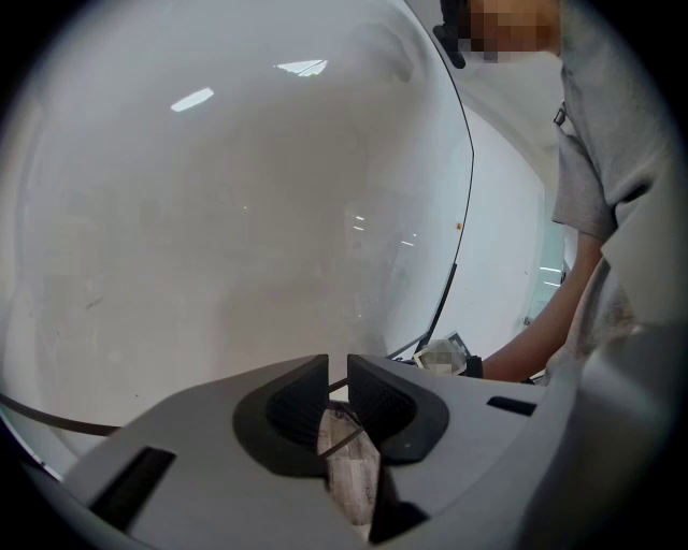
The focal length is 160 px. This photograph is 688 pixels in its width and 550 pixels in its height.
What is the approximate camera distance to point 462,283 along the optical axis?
3.115ft

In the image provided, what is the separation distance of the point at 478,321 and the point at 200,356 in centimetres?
148.2

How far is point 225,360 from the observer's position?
0.11 metres

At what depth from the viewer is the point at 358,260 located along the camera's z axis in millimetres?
194

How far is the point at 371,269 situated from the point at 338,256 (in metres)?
0.07

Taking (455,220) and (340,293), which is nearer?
(340,293)

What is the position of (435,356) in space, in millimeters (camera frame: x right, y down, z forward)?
(151, 133, 230)

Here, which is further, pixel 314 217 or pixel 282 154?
pixel 314 217

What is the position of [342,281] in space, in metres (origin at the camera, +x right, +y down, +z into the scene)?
(-0.002, 0.008, 0.185)

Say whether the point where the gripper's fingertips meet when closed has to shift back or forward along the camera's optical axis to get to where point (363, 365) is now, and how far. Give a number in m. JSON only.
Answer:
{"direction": "back", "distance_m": 0.022}

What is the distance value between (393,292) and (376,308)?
0.168 ft

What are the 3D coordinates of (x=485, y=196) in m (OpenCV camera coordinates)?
(0.972, -0.548, 0.838)

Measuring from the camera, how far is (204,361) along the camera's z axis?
0.326 ft

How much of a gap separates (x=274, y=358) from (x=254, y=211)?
14.0 cm

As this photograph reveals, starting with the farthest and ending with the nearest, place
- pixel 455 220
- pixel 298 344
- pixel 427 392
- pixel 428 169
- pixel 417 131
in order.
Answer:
1. pixel 455 220
2. pixel 428 169
3. pixel 417 131
4. pixel 298 344
5. pixel 427 392

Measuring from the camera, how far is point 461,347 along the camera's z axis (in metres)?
0.23

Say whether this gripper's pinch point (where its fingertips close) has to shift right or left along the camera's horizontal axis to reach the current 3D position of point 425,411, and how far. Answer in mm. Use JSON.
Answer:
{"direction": "right", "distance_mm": 22}

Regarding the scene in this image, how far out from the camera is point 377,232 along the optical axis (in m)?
0.20

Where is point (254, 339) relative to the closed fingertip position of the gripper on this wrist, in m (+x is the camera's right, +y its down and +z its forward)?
(-0.088, 0.004, 0.019)

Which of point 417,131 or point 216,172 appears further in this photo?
point 417,131

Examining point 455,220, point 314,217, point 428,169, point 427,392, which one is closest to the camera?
point 427,392

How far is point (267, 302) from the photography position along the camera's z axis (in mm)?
129

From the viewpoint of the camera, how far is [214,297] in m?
0.10

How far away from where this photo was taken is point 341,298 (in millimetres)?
193

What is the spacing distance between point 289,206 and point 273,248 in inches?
1.39

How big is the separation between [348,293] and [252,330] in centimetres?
11.6

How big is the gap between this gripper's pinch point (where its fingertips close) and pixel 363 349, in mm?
192
